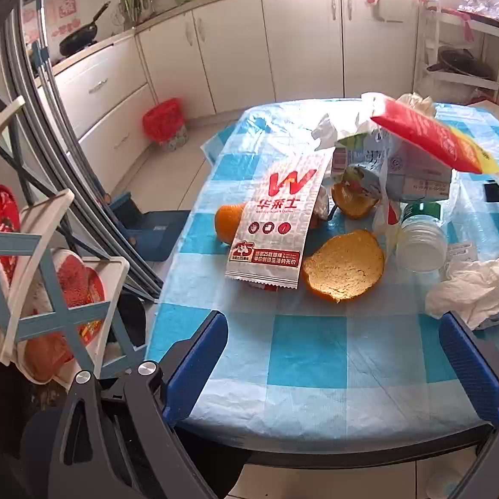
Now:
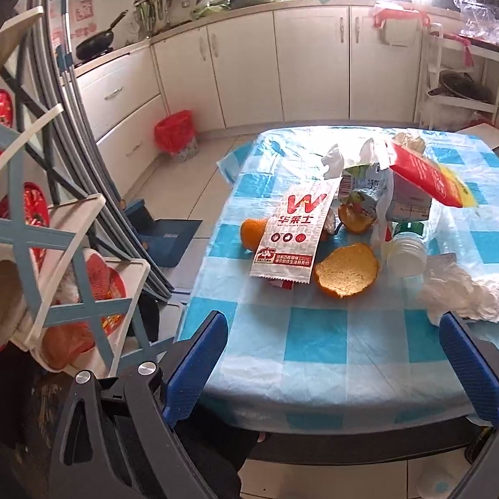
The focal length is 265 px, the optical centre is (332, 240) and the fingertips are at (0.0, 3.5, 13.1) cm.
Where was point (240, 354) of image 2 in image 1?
[215, 376]
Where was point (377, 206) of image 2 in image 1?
[380, 184]
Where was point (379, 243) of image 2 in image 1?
[383, 228]
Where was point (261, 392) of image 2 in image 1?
[241, 423]
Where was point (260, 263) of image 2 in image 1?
[236, 261]
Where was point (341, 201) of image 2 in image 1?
[334, 180]
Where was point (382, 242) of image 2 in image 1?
[387, 227]
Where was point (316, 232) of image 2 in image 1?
[304, 220]
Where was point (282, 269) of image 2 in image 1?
[262, 270]
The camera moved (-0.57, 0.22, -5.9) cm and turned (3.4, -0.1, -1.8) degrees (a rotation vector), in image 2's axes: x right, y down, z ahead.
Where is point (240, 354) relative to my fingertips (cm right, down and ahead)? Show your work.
Same point in image 1: (215, 376)
Lens distortion: too large to triangulate
Depth ~ 21.7 cm
Right of the camera ~ -8.4 cm
Down from the camera ~ 10.6 cm
From the fingertips = (right, down, depth) - fingertips = (-8.4, 10.6, 21.7) - (0.0, 3.5, 13.1) = (-8.4, 7.1, 8.6) cm
Between the fingers? no
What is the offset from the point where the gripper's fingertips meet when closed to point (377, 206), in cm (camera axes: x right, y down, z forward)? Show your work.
Same point in image 1: (380, 184)
Lens distortion: small
Corrected for the turn = (380, 184) rotated by (-3.4, 0.1, 1.8) degrees = (381, 202)
Parallax in x = 381 - 377 = 4 px, too small to triangulate
Depth ~ 25.7 cm
Right of the camera = (x - centre x) * depth / focal length = (377 - 332) * 25.7 / 265 = 4.4 cm
Down from the camera = (y - centre y) * depth / focal length = (206 - 240) * 25.7 / 265 = -3.3 cm
From the fingertips = (right, down, depth) - fingertips = (4.4, -3.3, 25.7) - (0.0, 3.5, 13.1) = (4.4, -6.8, 12.6) cm
Between the fingers? no
